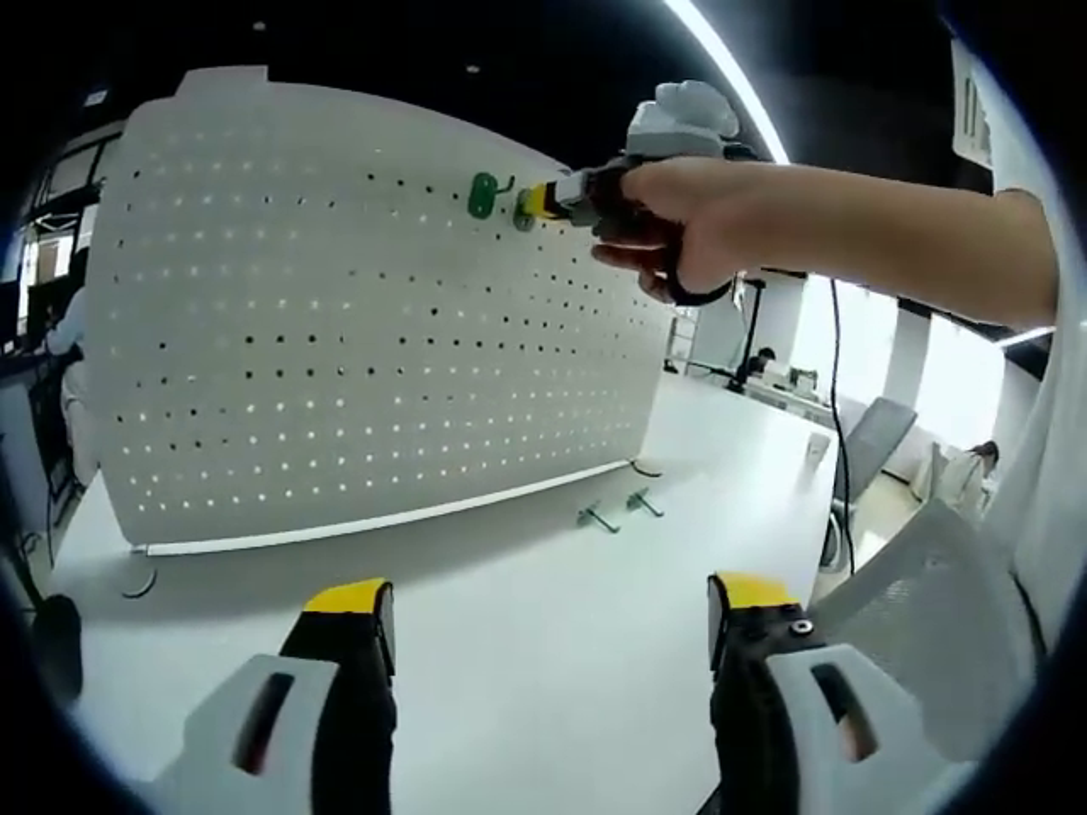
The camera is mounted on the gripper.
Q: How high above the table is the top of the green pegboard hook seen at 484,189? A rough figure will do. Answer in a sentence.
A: Measured up from the table, the highest point of the green pegboard hook seen at 484,189 is at 33 cm.
